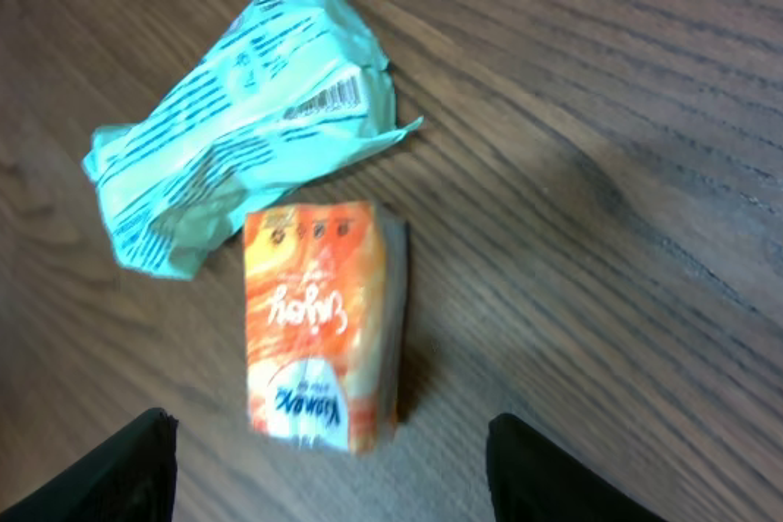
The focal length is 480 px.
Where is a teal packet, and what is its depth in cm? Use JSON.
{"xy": [277, 115], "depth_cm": 14.9}
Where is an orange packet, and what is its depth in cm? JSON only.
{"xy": [323, 250], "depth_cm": 14.5}
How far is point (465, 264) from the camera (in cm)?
15.2
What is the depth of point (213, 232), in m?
0.178
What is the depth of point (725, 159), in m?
0.121
